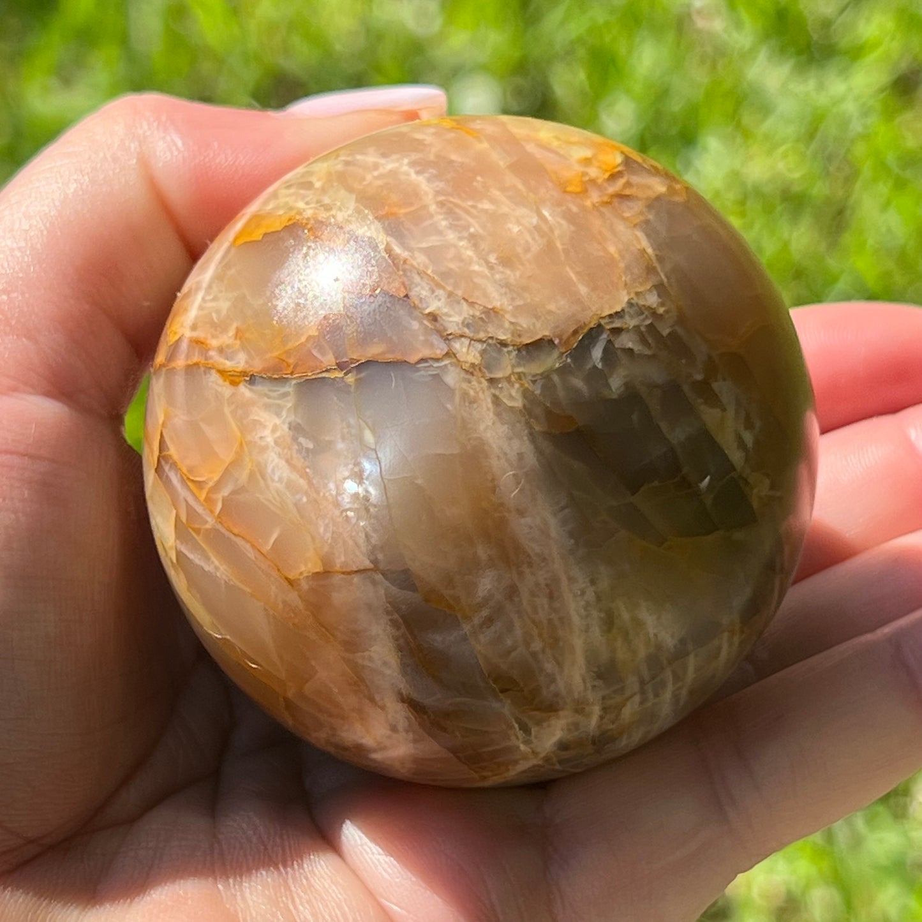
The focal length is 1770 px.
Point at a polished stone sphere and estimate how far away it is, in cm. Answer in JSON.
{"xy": [480, 449], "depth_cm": 15.9}
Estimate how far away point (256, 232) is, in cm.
17.3
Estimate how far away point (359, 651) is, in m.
0.164
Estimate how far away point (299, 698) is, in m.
0.170
